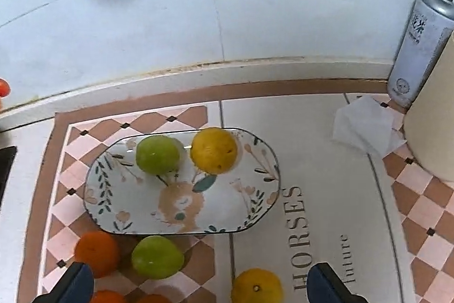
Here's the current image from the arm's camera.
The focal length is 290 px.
| the green apple near (155, 257) width (real) | 5.4 centimetres |
| nearer the camera, the green apple near (155, 257) or the oval patterned plate | the green apple |
